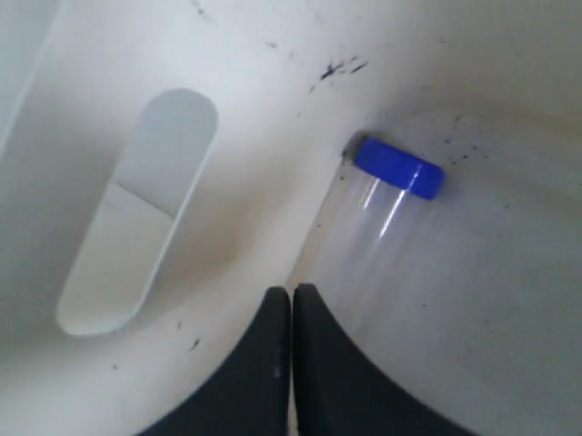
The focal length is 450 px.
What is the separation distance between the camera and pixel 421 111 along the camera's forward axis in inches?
7.12

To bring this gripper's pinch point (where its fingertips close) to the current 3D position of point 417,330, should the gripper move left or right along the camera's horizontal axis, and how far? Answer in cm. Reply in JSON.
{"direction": "right", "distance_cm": 4.9}

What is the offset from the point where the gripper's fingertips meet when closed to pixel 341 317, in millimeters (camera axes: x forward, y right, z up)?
(74, 21, -18)

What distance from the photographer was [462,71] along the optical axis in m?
0.140

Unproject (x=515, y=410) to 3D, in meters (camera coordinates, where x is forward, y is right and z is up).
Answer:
(0.155, 0.077, -0.072)

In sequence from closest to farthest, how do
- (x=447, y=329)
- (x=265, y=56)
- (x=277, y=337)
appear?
(x=277, y=337)
(x=265, y=56)
(x=447, y=329)

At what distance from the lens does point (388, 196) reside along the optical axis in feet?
0.626

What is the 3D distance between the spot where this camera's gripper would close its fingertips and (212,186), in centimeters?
4.8

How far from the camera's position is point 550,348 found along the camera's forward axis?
0.500 feet

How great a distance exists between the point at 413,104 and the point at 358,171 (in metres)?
0.035

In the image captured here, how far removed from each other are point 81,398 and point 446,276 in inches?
5.19

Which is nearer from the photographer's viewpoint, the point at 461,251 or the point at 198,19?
the point at 198,19

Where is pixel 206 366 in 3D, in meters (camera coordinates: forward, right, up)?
(0.174, -0.032, -0.065)

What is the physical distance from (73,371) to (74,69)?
8.3cm

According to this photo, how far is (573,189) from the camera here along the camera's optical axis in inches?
6.18

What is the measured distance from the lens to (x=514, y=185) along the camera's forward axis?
168mm

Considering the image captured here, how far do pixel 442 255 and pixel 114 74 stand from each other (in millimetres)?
135

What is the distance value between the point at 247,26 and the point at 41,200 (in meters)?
0.064

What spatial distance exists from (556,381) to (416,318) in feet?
0.163

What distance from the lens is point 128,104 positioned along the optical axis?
107mm

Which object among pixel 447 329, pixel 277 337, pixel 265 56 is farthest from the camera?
pixel 447 329

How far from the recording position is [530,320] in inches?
6.19

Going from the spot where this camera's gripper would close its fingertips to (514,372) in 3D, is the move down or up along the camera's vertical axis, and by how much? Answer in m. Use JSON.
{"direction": "down", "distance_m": 0.027}

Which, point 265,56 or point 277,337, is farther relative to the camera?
point 265,56

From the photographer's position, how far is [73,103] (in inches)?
3.87

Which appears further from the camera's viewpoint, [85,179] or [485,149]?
[485,149]

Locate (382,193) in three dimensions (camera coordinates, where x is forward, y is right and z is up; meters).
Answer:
(0.192, 0.040, 0.002)
